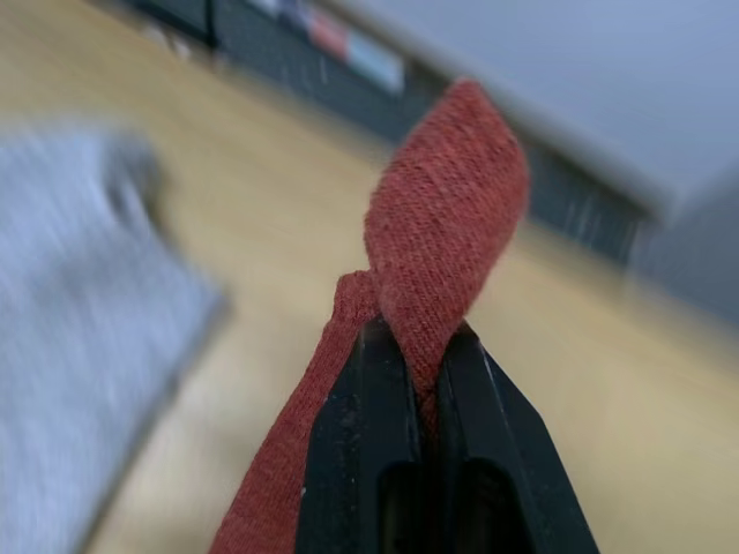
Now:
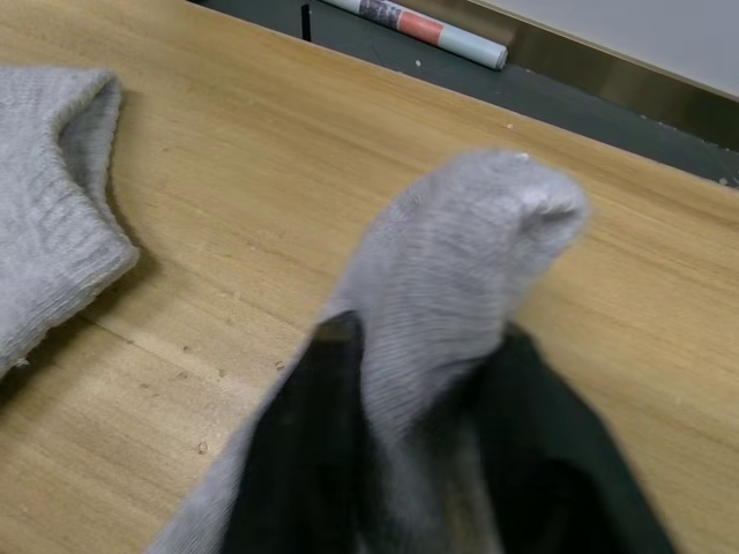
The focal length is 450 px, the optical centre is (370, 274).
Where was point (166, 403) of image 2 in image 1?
out of view
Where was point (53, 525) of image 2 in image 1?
out of view
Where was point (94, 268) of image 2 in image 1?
out of view
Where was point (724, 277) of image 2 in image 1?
[357, 239]
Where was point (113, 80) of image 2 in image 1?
out of view
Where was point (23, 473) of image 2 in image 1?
out of view
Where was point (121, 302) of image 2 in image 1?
out of view
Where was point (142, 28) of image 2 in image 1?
out of view
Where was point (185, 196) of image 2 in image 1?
out of view
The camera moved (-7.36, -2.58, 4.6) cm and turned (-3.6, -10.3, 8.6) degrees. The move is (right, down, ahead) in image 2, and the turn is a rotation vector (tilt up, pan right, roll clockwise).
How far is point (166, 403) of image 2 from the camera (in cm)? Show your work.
In image 1: out of view, so can't triangulate
Estimated depth ≈ 10.9 cm
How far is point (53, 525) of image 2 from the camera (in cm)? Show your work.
In image 1: out of view, so can't triangulate
Estimated depth ≈ 9.9 cm
